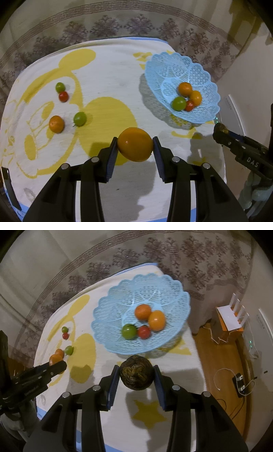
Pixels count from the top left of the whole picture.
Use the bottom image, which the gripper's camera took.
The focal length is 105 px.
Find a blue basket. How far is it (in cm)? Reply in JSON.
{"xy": [109, 310], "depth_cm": 26.1}
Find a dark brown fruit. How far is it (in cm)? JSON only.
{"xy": [136, 372], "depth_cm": 10.4}
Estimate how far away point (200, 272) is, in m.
0.339
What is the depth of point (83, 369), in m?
0.257
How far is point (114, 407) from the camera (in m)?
0.182
